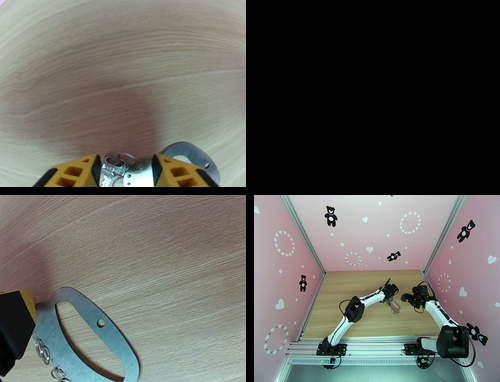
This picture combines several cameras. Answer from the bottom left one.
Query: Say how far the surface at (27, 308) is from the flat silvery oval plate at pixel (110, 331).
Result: about 78 mm
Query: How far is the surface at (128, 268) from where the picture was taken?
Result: about 197 mm
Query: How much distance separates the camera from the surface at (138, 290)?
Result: about 192 mm
